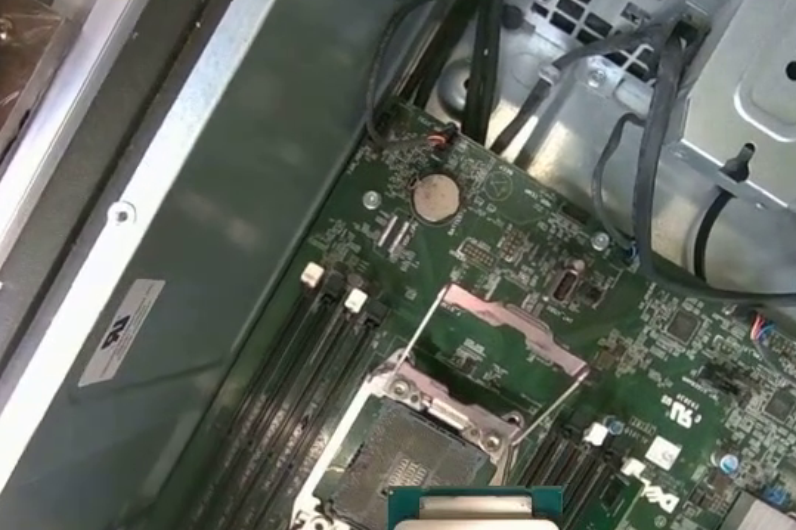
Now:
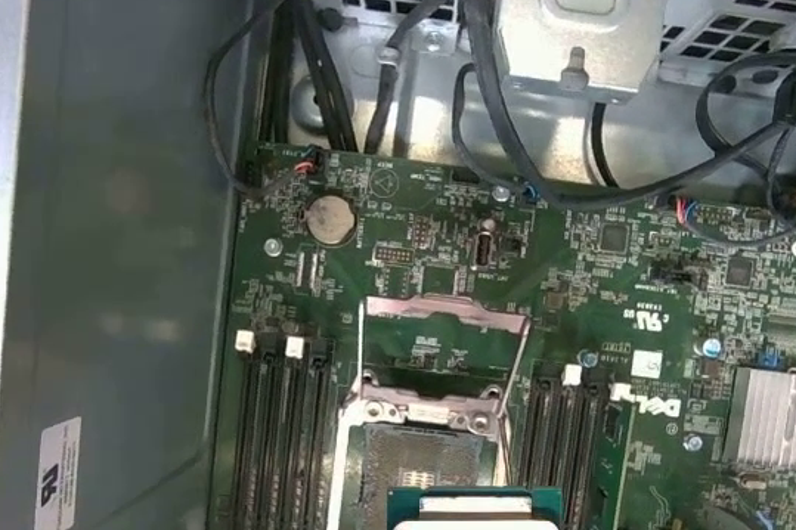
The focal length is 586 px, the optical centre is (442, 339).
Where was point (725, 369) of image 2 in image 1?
[731, 488]
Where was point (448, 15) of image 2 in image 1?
[621, 61]
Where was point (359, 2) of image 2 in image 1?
[547, 13]
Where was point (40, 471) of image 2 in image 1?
[116, 316]
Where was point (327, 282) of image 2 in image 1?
[406, 253]
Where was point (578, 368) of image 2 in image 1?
[604, 430]
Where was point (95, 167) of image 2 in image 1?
[285, 60]
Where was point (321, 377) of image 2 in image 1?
[364, 337]
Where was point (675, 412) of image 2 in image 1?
[669, 508]
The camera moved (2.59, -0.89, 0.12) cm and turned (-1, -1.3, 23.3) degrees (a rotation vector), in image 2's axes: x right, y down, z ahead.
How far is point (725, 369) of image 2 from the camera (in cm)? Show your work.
In image 1: (731, 488)
Lens distortion: small
Without the rotation = (731, 488) rotated by (1, 1.3, -23.3) degrees = (781, 349)
Parallax in x = 781 - 725 = 56 px
Pixels from centre = 781 - 442 = 339 px
Depth = (focal length × move right - pixels from centre × move ahead) / parallax = (586 × 2.59 - 339 × 0.12) / 56 = (1517.74 - 40.68) / 56 = 1477.06 / 56 = 26.4 cm
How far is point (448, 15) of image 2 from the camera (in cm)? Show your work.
In image 1: (621, 61)
Lens distortion: small
Without the rotation = (621, 61) rotated by (1, 1.3, -23.3) degrees = (508, -5)
Parallax in x = 508 - 448 = 60 px
Pixels from centre = 508 - 442 = 66 px
Depth = (focal length × move right - pixels from centre × move ahead) / parallax = (586 × 2.59 - 66 × 0.12) / 60 = (1517.74 - 7.92) / 60 = 1509.82 / 60 = 25.2 cm
